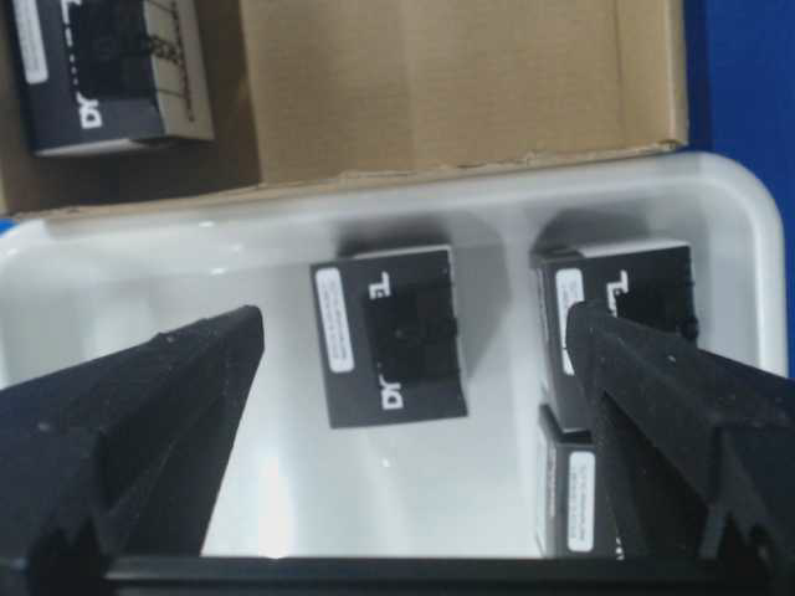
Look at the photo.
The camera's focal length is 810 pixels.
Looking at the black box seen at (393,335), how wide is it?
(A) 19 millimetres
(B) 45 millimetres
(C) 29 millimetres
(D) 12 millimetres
(B) 45 millimetres
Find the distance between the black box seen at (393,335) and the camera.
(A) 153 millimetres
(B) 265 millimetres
(B) 265 millimetres
